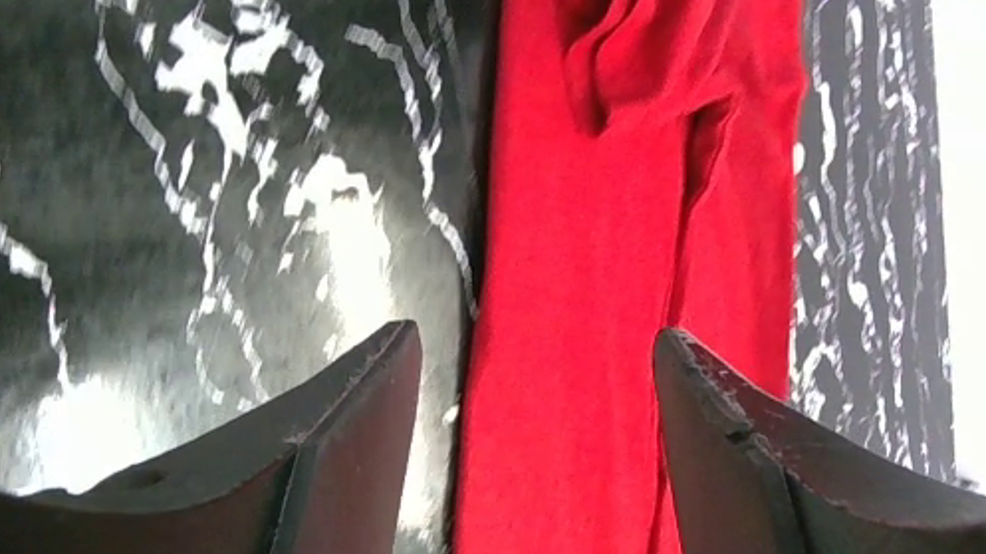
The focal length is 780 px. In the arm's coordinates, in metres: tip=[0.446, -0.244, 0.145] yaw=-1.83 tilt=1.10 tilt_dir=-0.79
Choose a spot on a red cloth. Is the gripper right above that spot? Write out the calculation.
Red cloth: pixel (651, 88)
Spot straight below the gripper: (243, 312)
Gap right in the image ~ 0.165 m
Gap up in the image ~ 0.092 m
Image right, in the arm's axes = (cos(yaw), sin(yaw)) = (cos(-1.83), sin(-1.83)) = (-0.256, -0.967)
Image up, in the arm's axes = (-sin(yaw), cos(yaw)) = (0.967, -0.256)
Move = gap right * image right + gap up * image up = 0.165 * (-0.256, -0.967) + 0.092 * (0.967, -0.256) = (0.047, -0.183) m
Goal = tip + move = (0.446, -0.244) + (0.047, -0.183) = (0.493, -0.427) m
Distance to move = sqrt(0.047**2 + (-0.183)**2) = 0.189 m
Lined up (within 0.02 m)? 0.189 >= 0.02, so no
